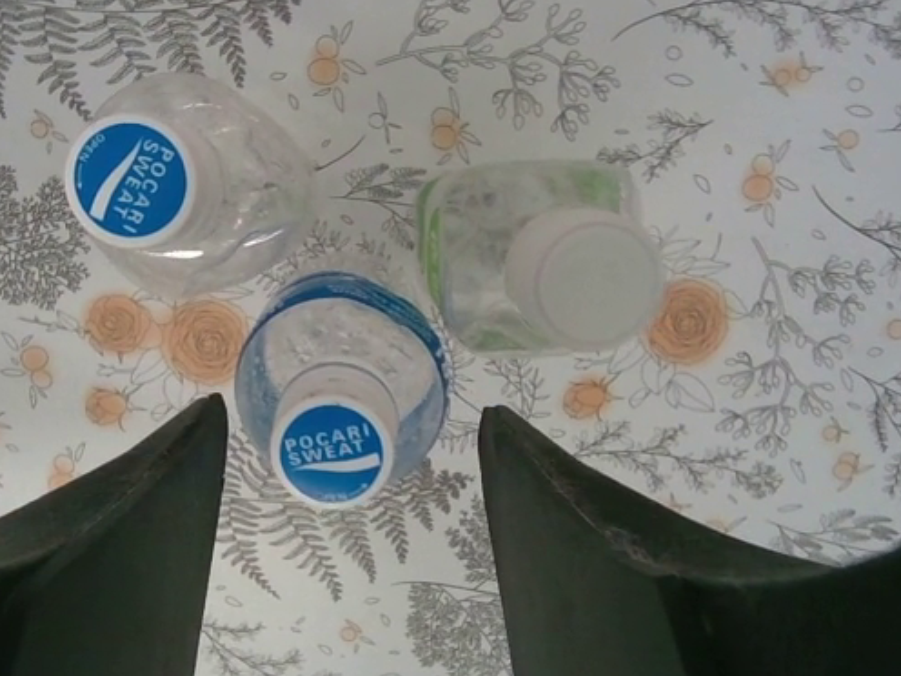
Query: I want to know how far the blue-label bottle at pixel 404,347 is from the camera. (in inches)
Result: 7.6 in
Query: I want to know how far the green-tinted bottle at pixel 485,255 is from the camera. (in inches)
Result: 7.7 in
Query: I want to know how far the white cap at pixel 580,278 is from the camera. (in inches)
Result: 6.2 in
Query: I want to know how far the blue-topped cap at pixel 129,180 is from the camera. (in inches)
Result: 6.0 in
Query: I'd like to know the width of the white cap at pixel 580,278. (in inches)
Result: 1.4 in
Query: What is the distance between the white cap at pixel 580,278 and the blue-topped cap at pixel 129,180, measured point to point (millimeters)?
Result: 100 mm
